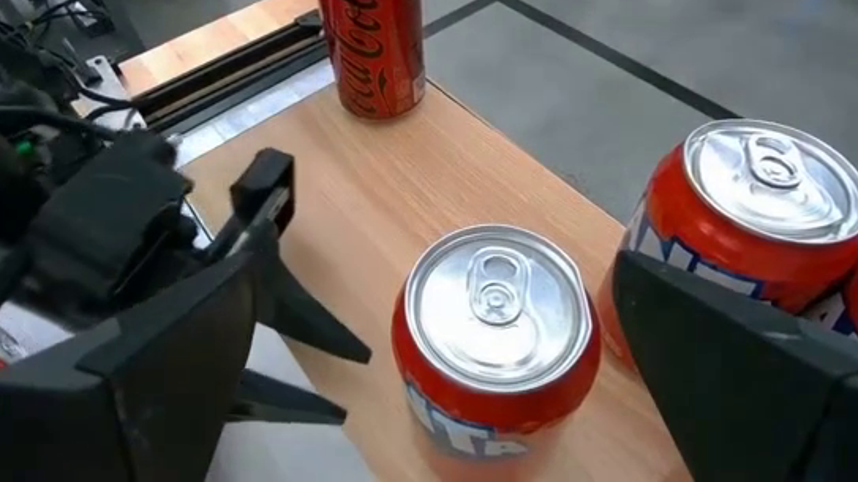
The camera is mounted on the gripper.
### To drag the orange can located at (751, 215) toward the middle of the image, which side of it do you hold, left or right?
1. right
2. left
2. left

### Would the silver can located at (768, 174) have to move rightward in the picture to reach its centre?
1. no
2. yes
1. no

